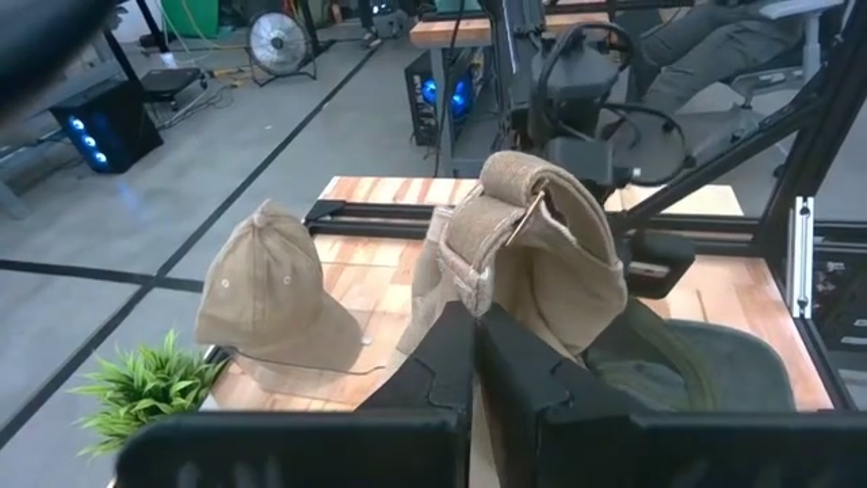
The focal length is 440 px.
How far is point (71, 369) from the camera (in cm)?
176.9
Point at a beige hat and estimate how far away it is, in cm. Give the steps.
Location: (272, 316)
Endpoints: (259, 368), (313, 244)
Apparent size = √((313 - 259)² + (368 - 244)²) = 135 px
True size ≈ 16.2 cm
Depth = focal length · true size / apparent size = 440 · 16.2 / 135 = 52.8 cm
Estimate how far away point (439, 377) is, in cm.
6.7
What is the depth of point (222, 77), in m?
4.41
